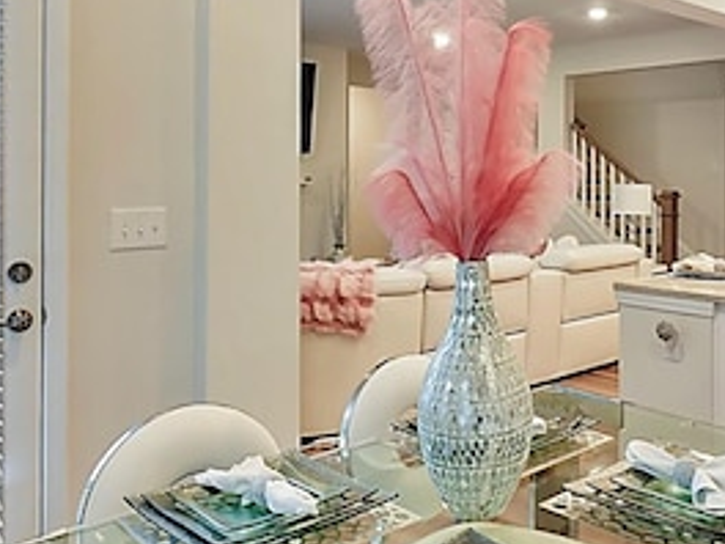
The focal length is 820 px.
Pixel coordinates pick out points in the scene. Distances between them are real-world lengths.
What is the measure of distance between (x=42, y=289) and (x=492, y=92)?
1628 mm

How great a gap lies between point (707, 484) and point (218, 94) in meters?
1.86

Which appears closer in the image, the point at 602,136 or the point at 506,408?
the point at 506,408

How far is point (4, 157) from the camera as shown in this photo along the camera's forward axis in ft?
7.86

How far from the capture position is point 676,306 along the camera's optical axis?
316cm

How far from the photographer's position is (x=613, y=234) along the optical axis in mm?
8209

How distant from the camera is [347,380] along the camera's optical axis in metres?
4.29

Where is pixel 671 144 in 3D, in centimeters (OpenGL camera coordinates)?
(369, 151, -914)

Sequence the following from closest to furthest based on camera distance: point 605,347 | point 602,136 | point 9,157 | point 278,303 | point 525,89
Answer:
point 525,89 → point 9,157 → point 278,303 → point 605,347 → point 602,136

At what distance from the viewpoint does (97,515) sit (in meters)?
1.73

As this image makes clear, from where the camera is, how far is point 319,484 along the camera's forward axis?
5.53 ft

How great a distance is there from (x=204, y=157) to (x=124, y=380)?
2.33ft

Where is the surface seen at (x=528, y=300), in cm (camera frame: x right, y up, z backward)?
(101, -17, -483)

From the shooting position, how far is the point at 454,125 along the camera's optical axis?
1.33 metres

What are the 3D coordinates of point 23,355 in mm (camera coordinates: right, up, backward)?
(-889, -210, -2483)

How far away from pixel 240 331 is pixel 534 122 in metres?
1.63

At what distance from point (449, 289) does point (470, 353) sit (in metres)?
3.04

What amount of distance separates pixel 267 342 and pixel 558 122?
603 cm

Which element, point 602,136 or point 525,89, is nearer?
point 525,89

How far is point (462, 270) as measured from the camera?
4.72 ft

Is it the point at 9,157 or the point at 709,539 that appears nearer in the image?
the point at 709,539

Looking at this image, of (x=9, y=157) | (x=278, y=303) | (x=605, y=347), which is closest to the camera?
(x=9, y=157)

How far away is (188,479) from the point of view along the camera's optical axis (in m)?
1.76
